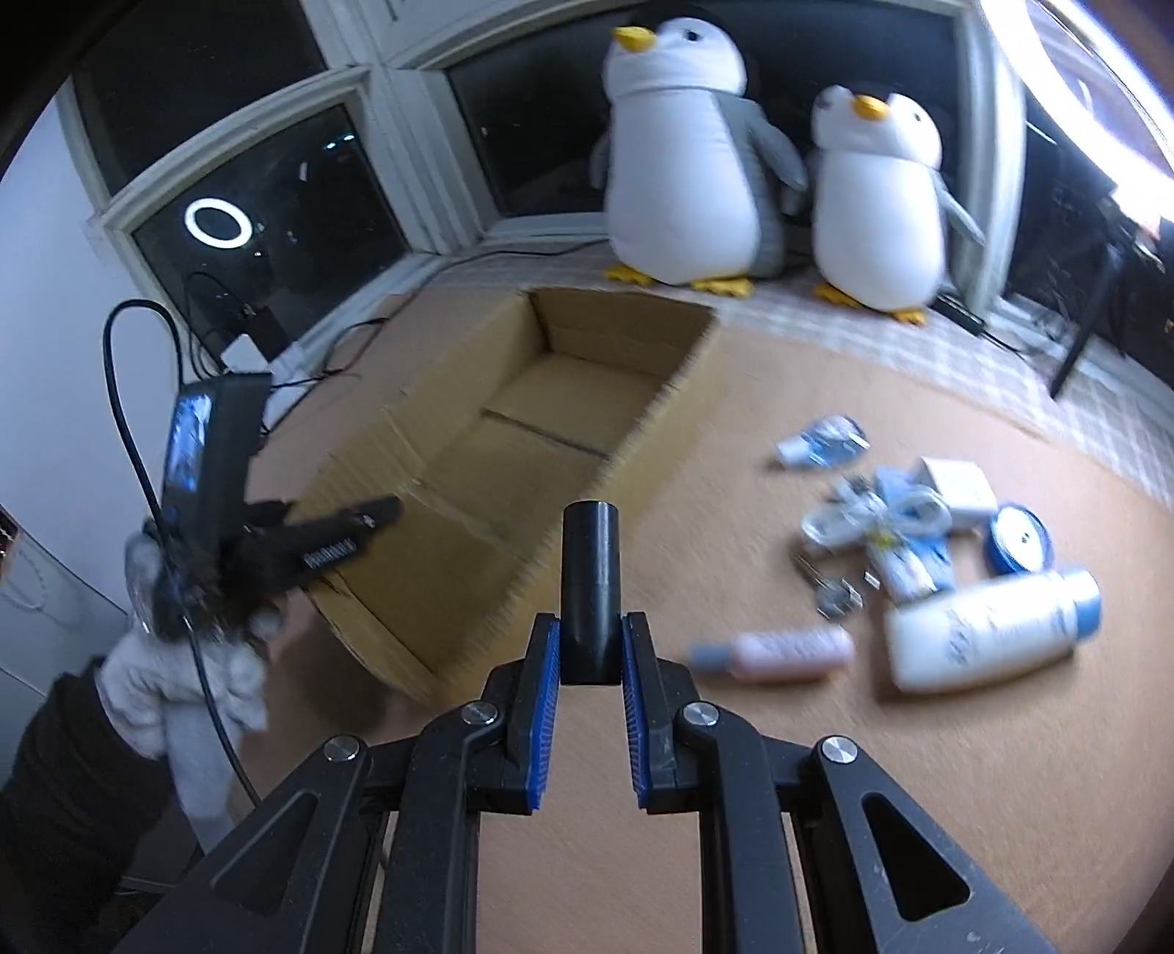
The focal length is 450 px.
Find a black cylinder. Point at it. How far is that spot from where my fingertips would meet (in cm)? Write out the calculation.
Where the fingertips would meet: at (593, 634), depth ≈ 12.9 cm
Black cylinder: at (588, 627), depth ≈ 11.6 cm
Forward = object depth − fingertip depth = 11.6 − 12.9 = -1.3 cm
Right of the fingertips ≈ -0.1 cm
Down from the fingertips ≈ -0.6 cm
Straight-line distance = √(forward² + right² + down²) = √((-1.3)² + (-0.1)² + (-0.6)²) = 1.4 cm
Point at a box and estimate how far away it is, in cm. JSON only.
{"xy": [572, 395], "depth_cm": 32.0}
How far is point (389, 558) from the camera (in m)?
0.273
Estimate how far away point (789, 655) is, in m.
0.172
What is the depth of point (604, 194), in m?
0.499
